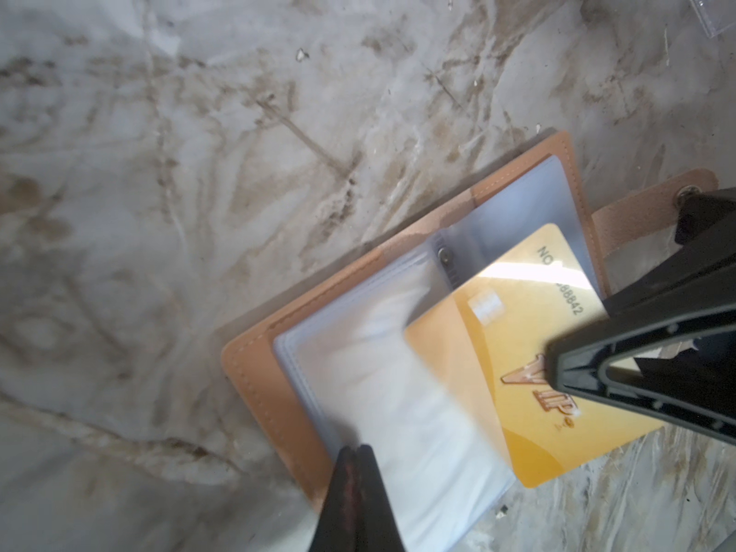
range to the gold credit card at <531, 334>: 10.5 cm
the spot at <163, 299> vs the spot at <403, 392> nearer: the spot at <163, 299>
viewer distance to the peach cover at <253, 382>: 8.8 cm
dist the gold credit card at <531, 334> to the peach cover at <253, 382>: 9.0 cm
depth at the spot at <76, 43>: 7.2 cm
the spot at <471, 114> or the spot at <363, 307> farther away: the spot at <471, 114>
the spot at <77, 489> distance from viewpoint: 7.2 cm
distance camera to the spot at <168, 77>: 8.0 cm
